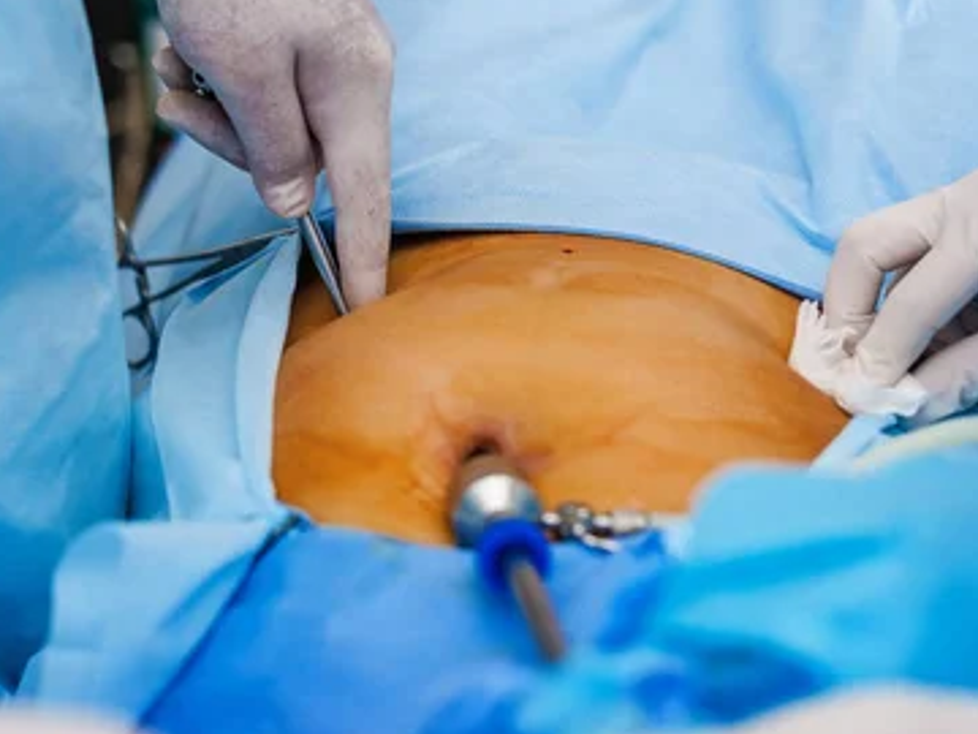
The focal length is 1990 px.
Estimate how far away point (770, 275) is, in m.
0.671
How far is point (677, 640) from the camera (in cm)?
48.5
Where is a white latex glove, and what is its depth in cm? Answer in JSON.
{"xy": [270, 25], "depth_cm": 64.9}
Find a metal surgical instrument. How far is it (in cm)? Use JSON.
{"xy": [305, 224], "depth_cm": 69.2}
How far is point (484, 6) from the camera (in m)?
0.780
